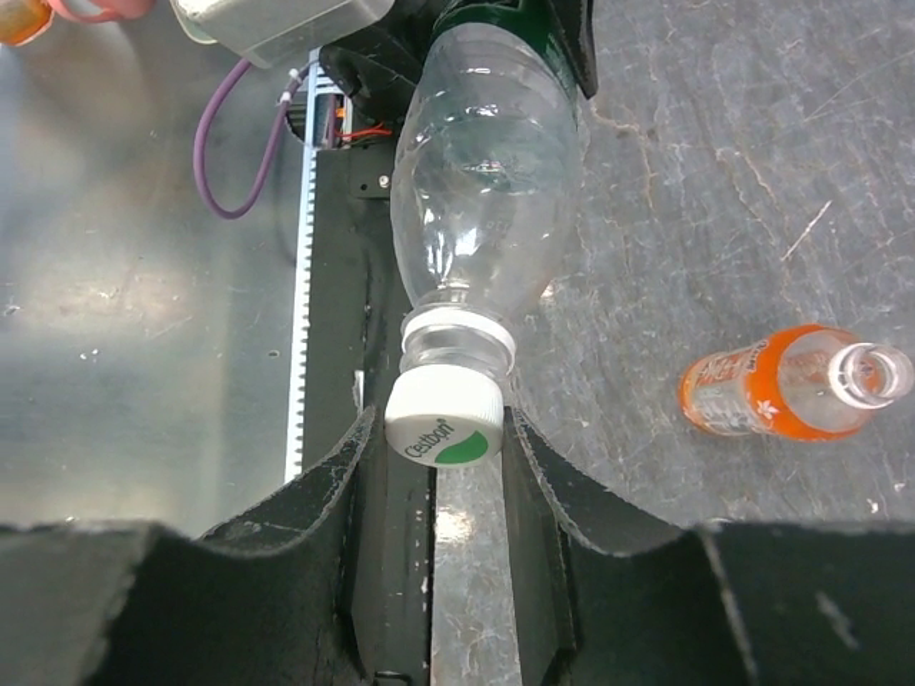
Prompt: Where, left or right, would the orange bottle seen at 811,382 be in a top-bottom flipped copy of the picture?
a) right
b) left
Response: a

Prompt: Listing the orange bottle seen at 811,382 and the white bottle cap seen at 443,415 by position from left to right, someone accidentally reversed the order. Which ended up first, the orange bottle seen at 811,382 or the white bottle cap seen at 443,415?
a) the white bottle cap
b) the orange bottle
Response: b

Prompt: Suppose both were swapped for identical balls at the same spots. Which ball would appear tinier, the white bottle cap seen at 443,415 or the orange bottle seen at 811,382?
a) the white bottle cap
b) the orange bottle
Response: b

